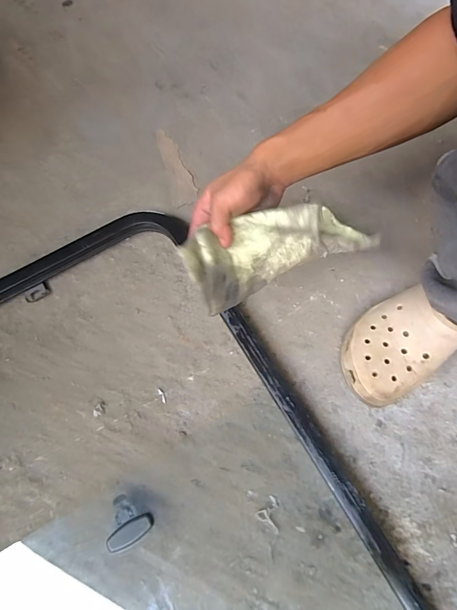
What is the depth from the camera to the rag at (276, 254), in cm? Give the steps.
Opposite edges: (207, 308), (377, 235)
True size across the line of sight ≈ 19.1 cm
Size in the image = √((377 - 207)² + (308 - 235)²) = 185 px
Focal length ≈ 360 px
Depth = focal length · true size / size in the image = 360 · 19.1 / 185 = 37.2 cm
